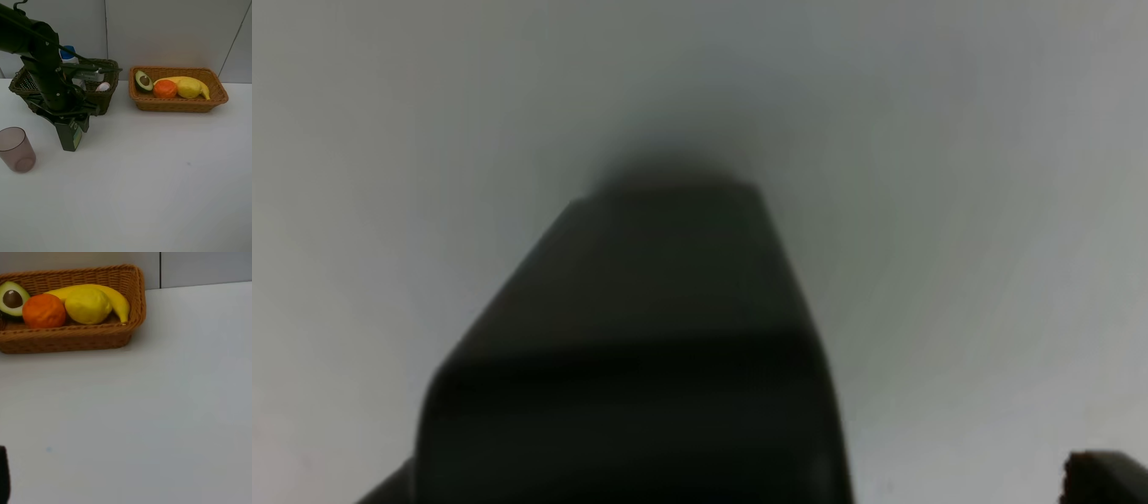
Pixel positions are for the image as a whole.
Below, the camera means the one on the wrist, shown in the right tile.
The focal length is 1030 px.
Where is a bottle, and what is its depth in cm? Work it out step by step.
Pixel: (640, 403)
Edges: (418, 441), (831, 387)
Apparent size = √((831 - 418)² + (441 - 387)²) = 417 px
Actual size ≈ 3.4 cm
Distance = focal length × actual size / apparent size = 1030 × 3.4 / 417 = 8.4 cm
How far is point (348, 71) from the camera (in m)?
0.162
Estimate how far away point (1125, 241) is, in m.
0.172
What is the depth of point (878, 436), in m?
0.178
